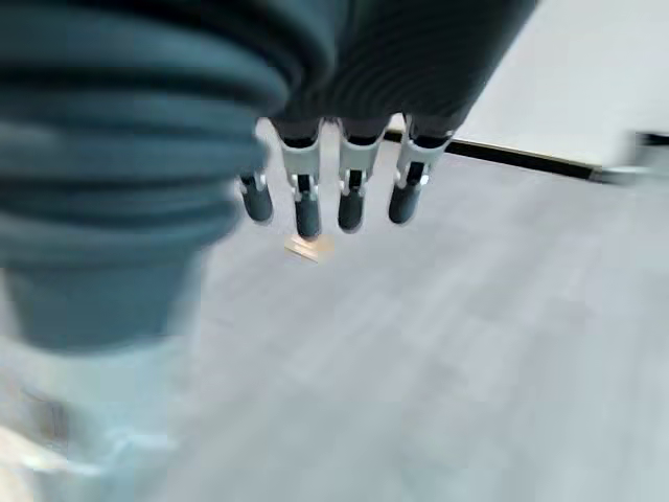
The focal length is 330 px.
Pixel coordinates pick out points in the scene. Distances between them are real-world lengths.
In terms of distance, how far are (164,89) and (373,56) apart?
0.043 meters

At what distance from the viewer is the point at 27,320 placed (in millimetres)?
65

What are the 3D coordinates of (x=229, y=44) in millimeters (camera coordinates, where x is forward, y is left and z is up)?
(51, 14, 34)

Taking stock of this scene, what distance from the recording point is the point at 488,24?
6.3 cm

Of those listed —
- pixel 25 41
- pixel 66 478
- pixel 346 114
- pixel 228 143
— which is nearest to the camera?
pixel 25 41

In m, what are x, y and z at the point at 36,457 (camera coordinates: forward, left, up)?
(0.129, 0.112, -0.075)

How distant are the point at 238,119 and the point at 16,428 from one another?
0.433ft

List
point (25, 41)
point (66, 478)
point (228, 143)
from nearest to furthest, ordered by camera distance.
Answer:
point (25, 41), point (228, 143), point (66, 478)

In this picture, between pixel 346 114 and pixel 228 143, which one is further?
pixel 346 114

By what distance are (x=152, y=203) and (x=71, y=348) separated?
0.121ft

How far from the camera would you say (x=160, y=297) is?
2.84 inches

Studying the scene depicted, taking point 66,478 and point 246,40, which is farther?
point 66,478

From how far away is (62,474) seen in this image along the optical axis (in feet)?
0.487

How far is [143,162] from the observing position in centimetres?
5.5

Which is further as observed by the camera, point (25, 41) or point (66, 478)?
point (66, 478)

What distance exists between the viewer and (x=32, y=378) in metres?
0.073

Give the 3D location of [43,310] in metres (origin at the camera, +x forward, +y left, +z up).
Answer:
(0.064, 0.053, -0.008)

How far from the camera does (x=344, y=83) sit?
3.05 inches

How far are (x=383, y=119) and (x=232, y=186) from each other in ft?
2.018

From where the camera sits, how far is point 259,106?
0.206 feet

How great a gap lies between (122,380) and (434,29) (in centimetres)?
10.3

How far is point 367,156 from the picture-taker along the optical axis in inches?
5.51
